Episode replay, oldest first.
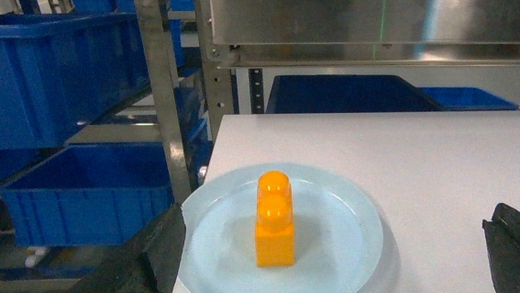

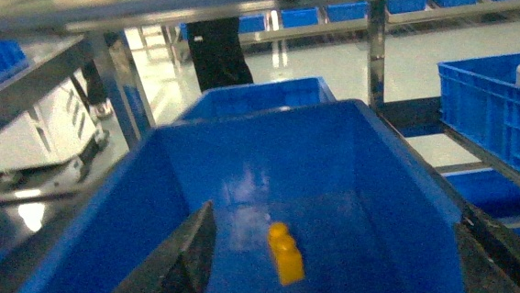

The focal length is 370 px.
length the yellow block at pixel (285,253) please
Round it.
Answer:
Somewhere around 3 inches.
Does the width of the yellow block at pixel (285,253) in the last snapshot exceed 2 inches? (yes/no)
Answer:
no
